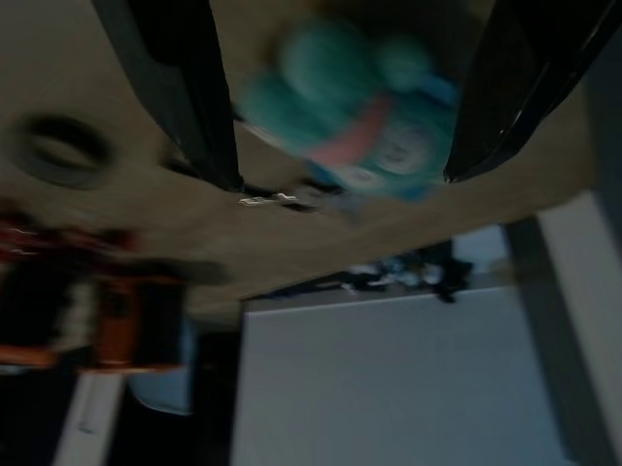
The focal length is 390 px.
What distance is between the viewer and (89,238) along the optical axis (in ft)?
0.97

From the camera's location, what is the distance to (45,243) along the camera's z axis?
0.30 m

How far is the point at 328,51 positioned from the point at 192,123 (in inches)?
3.57

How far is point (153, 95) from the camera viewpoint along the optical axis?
0.07 m

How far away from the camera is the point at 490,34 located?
3.25 inches

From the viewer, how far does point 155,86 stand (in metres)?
0.07

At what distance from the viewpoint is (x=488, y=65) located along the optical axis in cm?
8.6

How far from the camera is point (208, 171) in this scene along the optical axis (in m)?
0.09

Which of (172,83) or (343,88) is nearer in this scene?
(172,83)

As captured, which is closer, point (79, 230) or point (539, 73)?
point (539, 73)

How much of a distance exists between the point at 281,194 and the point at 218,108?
0.17m

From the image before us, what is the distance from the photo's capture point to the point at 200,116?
0.243 feet

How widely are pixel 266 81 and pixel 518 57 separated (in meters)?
0.11

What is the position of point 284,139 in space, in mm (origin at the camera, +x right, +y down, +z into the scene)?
(-12, -44, 173)

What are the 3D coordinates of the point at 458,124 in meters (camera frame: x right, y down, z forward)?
(0.039, -0.030, 0.103)

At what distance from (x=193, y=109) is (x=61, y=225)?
26.2cm

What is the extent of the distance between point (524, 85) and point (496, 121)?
11 millimetres

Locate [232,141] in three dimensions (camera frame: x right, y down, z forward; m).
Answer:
(-0.019, -0.024, 0.097)

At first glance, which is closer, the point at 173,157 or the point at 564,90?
the point at 564,90

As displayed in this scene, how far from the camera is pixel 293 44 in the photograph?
0.15 m

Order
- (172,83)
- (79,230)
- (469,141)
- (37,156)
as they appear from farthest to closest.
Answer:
(79,230) > (37,156) > (469,141) > (172,83)

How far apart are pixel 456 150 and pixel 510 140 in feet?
0.07

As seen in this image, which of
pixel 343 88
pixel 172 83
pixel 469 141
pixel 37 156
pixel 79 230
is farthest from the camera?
pixel 79 230
